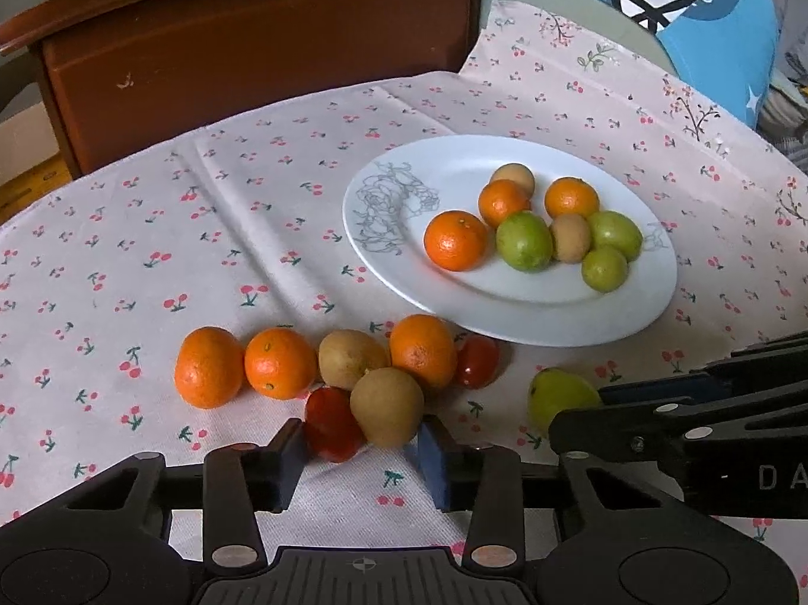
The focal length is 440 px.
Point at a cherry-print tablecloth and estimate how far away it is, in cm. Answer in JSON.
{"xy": [139, 242], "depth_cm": 25.2}
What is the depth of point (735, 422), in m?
0.07
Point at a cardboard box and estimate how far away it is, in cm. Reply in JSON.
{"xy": [9, 160], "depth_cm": 34.6}
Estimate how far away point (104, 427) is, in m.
0.17
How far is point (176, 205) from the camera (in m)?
0.28
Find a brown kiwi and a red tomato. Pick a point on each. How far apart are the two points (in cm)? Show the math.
Brown kiwi: pixel (387, 406), depth ≈ 14.5 cm
Red tomato: pixel (332, 423), depth ≈ 15.0 cm
Difference across the image ≈ 2.0 cm
Depth difference = 15.0 - 14.5 = 0.5 cm
Straight-line distance = √(difference across the image² + depth difference²) = √(2.0² + 0.5²) = 2.1 cm
